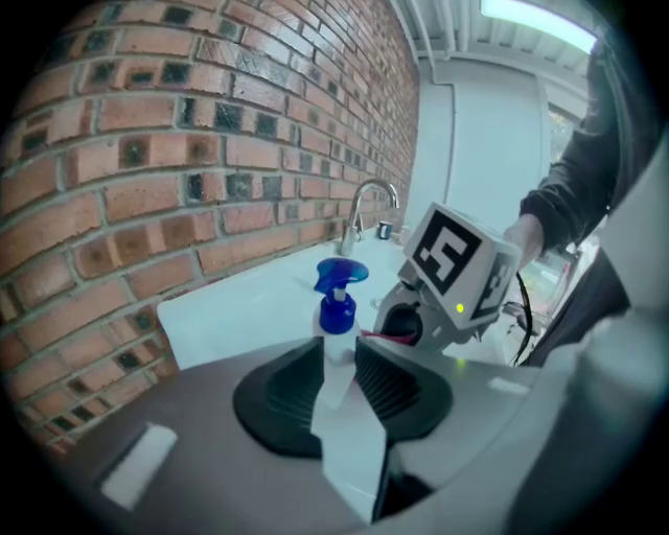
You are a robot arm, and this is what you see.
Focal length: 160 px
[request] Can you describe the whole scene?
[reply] A gripper with black ribbed fingers faces a bottle with a blue top, in front of a white sink area with a curved metal faucet. A brick wall runs along the left, and on the right a person in dark clothing holds a device carrying a black-and-white square marker. A bright light is on overhead.
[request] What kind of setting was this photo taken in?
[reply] It is an indoor sink area beside a brick wall.
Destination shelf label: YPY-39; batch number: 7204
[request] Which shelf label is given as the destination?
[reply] YPY-39
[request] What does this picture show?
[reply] A fisheye view from a gripper with black fingertips, facing a blue-topped bottle near a sink, with another device held by a person beside it.
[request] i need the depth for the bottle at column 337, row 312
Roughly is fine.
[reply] 13 centimetres.
